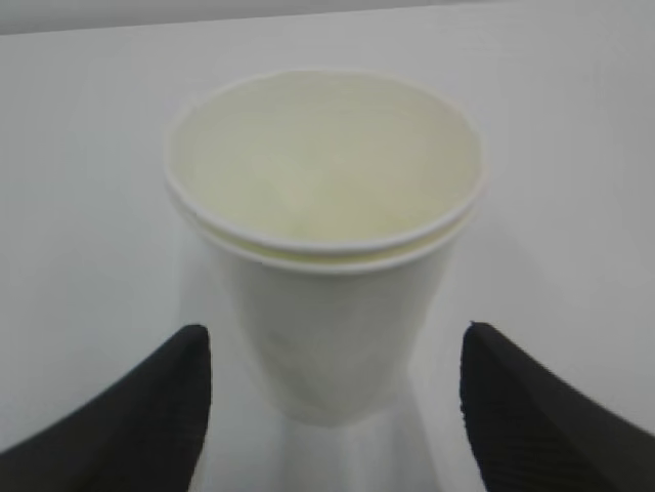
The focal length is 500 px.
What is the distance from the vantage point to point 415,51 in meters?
0.351

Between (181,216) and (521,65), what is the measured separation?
244 mm

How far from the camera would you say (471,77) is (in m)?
0.321

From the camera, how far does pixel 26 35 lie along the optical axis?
38.2cm

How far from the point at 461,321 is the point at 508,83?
0.193 m

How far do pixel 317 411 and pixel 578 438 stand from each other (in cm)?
9.3

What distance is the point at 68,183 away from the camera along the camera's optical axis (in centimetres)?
24.2

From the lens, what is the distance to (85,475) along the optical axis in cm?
6.3

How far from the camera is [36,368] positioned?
16.6cm

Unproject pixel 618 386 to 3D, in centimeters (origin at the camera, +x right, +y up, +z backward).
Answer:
(9.1, -4.9, -15.9)

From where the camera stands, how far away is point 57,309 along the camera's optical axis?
18.5cm

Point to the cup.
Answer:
(325, 236)

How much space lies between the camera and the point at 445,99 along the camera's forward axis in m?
0.293

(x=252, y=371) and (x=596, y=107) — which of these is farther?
(x=596, y=107)

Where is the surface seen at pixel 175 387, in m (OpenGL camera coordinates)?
(-0.028, -0.029, -0.093)

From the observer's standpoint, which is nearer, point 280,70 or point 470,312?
point 470,312

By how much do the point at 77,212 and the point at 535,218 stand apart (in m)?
0.202
